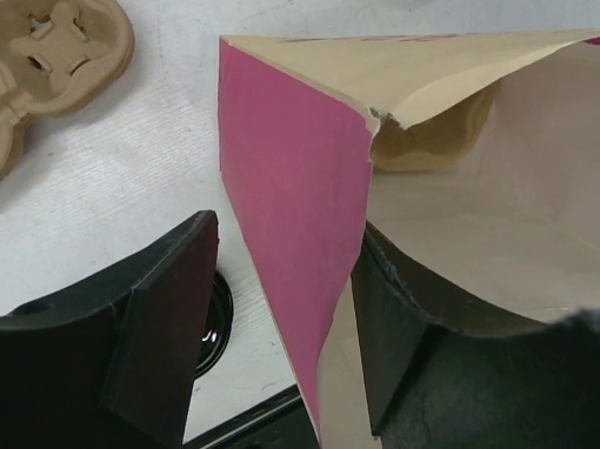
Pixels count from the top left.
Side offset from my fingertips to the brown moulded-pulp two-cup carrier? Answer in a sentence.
To line the gripper up with the brown moulded-pulp two-cup carrier, it needs to move 20 cm left.
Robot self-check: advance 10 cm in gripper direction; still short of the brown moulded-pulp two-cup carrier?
yes
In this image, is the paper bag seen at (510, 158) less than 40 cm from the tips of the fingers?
yes
